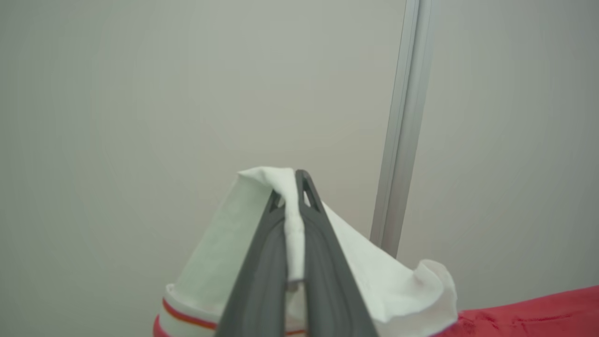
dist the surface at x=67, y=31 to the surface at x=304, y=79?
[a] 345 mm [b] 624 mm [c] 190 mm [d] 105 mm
a
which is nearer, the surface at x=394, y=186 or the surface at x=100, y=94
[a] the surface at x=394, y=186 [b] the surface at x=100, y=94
b
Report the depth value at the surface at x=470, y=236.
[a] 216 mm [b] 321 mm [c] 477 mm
c
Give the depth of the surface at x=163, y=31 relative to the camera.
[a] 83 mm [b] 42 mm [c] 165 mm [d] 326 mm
d
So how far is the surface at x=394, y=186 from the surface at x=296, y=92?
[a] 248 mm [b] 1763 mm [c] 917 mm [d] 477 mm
a
